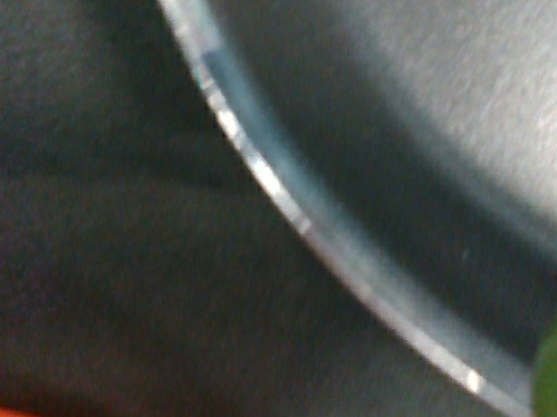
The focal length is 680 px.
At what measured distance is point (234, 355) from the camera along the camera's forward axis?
13.5 centimetres

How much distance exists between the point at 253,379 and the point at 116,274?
3.4 centimetres

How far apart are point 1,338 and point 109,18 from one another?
0.216 ft

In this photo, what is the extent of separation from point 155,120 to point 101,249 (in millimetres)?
27

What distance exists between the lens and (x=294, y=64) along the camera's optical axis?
0.114 meters

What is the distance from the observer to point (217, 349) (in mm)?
135

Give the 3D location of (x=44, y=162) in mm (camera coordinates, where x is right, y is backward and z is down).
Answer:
(-46, -135, -9)

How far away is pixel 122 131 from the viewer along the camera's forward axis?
0.439 feet

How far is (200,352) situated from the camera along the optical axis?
0.445ft

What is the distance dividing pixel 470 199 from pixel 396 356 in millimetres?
34

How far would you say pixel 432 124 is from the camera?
0.129m

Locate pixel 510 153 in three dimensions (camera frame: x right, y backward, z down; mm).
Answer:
(44, -129, -11)

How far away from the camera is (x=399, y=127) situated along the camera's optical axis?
0.125 meters

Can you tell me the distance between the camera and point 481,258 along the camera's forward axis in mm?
117

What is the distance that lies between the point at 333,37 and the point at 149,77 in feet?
0.121

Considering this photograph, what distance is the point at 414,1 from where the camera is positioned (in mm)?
129

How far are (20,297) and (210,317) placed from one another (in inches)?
1.46

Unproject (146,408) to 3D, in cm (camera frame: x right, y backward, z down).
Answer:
(-2.6, -13.6, 3.9)
